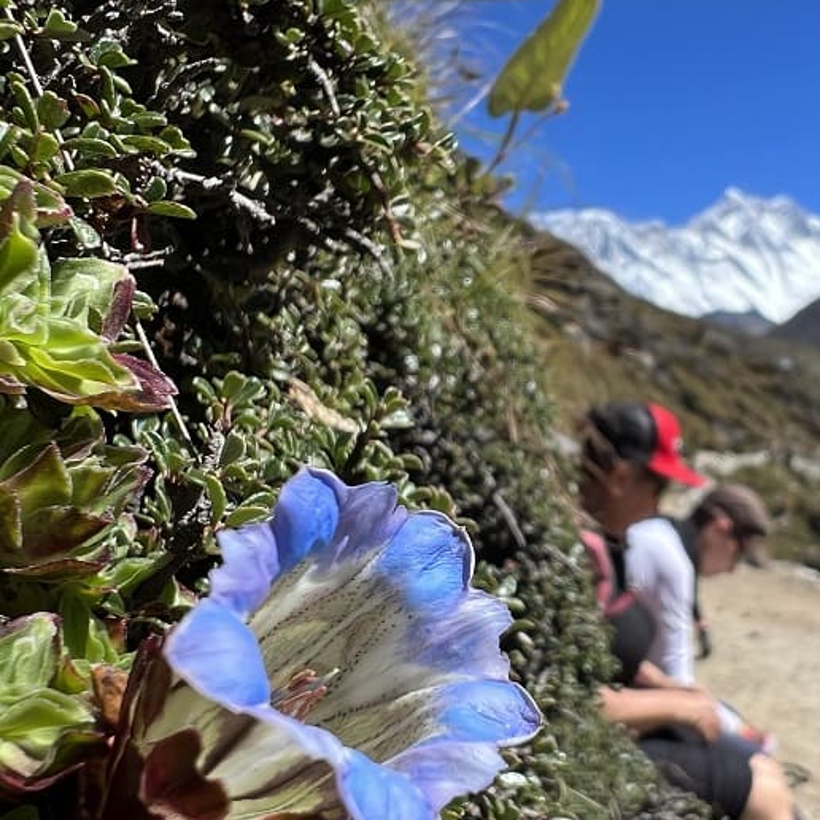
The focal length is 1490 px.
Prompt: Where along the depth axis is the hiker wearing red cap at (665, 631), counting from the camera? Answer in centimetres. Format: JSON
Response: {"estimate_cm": 279.9}

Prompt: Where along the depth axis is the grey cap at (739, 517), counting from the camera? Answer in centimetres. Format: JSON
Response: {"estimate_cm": 368.2}

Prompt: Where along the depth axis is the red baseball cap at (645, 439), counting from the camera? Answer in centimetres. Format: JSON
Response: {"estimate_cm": 283.5}

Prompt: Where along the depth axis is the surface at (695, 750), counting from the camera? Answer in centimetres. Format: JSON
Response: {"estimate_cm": 253.6}

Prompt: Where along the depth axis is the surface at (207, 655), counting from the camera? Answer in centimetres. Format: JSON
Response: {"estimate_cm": 119.4}

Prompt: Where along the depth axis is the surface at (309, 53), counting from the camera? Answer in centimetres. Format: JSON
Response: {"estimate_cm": 163.8}

